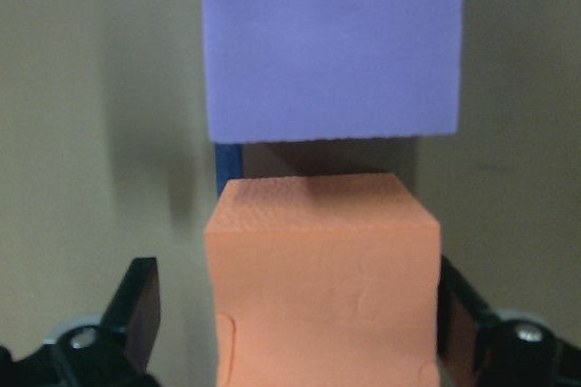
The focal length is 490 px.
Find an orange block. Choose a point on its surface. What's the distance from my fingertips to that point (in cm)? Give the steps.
Where the fingertips would meet: at (288, 272), depth ≈ 15.9 cm
Orange block: at (325, 265), depth ≈ 12.6 cm
Ahead = object depth - fingertip depth = 12.6 - 15.9 = -3.3 cm
Right of the fingertips ≈ 0.7 cm
Down from the fingertips ≈ -1.0 cm
Straight-line distance = √(ahead² + right² + down²) = √((-3.3)² + 0.7² + (-1.0)²) = 3.5 cm
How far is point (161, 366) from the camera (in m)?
0.202
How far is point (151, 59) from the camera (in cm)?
17.9
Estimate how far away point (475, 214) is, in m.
0.182
